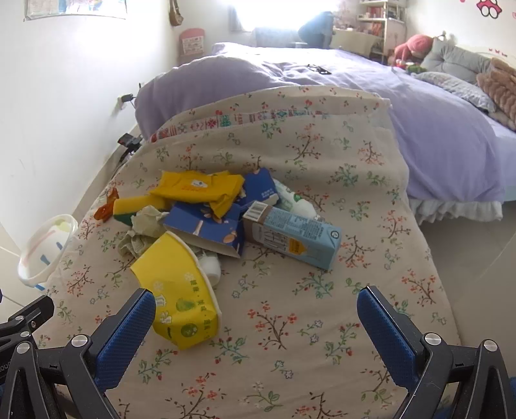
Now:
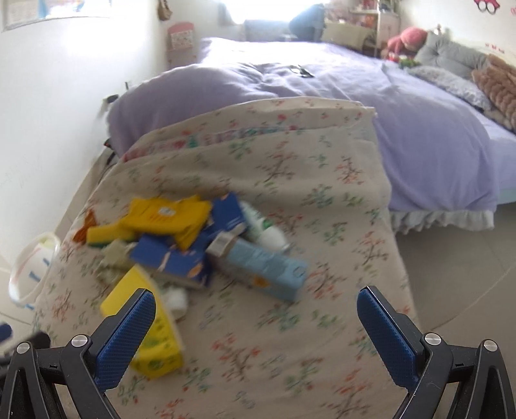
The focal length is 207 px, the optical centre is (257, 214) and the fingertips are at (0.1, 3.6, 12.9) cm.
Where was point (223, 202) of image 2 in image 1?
[256, 175]
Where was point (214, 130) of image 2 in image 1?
[246, 110]
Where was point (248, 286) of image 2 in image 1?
[281, 256]
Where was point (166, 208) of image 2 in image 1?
[198, 181]
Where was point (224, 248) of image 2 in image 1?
[260, 214]
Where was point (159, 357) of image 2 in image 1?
[194, 321]
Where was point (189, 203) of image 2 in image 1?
[222, 176]
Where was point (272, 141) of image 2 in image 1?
[300, 122]
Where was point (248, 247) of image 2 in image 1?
[285, 212]
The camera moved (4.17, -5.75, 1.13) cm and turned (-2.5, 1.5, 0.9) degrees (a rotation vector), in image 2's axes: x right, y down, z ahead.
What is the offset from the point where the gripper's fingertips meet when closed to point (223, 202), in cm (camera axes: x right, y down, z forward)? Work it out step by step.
Match in image 1: (256, 175)
Lens distortion: small
Corrected for the turn = (256, 175) rotated by (2.5, -1.5, -0.9) degrees = (250, 166)
Shift in y = 166 − 202 = -36 px
Pixels from centre = 166 − 214 = -48 px
Depth = (focal length × move down − pixels from centre × move ahead) ÷ shift = (207 × (-5.75) − (-48) × 1.13) ÷ (-36) = (-1190.25 − (-54.24)) ÷ (-36) = -1136.01 ÷ (-36) = 31.6 cm
Right of the camera = (x − centre x) × depth ÷ focal length = (223 − 257) × 31.6 ÷ 207 = -5.2 cm
Down from the camera = (y − centre y) × depth ÷ focal length = (202 − 214) × 31.6 ÷ 207 = -1.8 cm
Offset = (right, down, depth) − fingertips = (-5.2, -1.8, 31.6) − (0.1, 3.6, 12.9) = (-5.3, -5.4, 18.7) cm
Between the fingers? no
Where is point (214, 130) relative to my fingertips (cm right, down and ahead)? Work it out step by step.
Match in image 1: (246, 110)
Lens distortion: too large to triangulate
Depth ≈ 31.6 cm
Right of the camera ≈ -7.0 cm
Down from the camera ≈ -13.9 cm
Offset = (right, down, depth) − fingertips = (-7.0, -13.9, 31.6) − (0.1, 3.6, 12.9) = (-7.1, -17.5, 18.7) cm
Between the fingers? no
